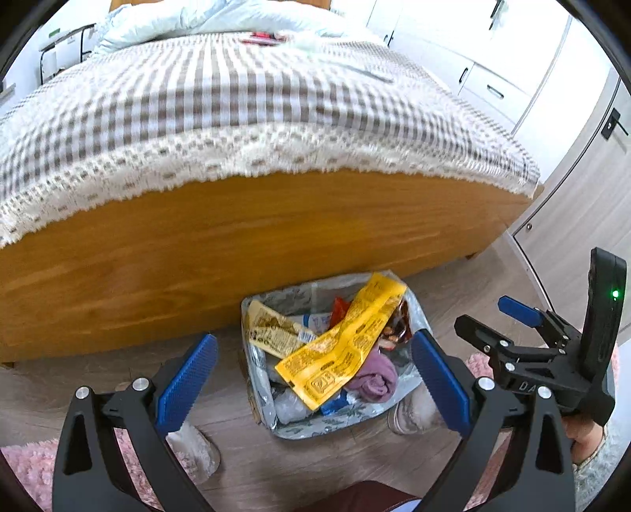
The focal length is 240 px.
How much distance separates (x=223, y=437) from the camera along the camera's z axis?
34.7cm

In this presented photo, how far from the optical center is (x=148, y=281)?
0.703ft

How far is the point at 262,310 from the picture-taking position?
321mm

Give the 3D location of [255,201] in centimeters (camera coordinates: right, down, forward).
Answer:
(-4.6, -5.1, 18.7)

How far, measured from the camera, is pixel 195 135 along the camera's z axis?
0.13m

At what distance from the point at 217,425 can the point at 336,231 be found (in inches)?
16.00

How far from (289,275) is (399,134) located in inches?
8.59

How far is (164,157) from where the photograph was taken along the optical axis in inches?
4.87

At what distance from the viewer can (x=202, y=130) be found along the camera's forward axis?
0.13 m

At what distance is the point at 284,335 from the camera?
31.7cm

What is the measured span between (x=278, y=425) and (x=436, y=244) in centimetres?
42.8

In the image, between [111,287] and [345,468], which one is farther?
[345,468]

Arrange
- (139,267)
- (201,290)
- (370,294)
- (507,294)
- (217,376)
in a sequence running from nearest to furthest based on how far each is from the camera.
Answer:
(139,267) → (201,290) → (370,294) → (217,376) → (507,294)

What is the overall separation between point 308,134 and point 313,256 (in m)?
0.17

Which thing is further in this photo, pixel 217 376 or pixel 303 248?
pixel 217 376

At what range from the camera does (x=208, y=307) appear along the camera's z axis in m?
0.32

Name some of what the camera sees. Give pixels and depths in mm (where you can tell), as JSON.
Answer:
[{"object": "bed", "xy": [236, 244], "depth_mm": 225}, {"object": "long yellow wrapper", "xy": [343, 348], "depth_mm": 294}, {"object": "purple cloth", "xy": [375, 378], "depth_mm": 275}, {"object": "clear plastic trash bag", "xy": [402, 387]}, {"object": "gold wrapper", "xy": [272, 327], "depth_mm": 316}]

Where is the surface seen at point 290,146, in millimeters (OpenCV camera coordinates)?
(-16, -82, 154)
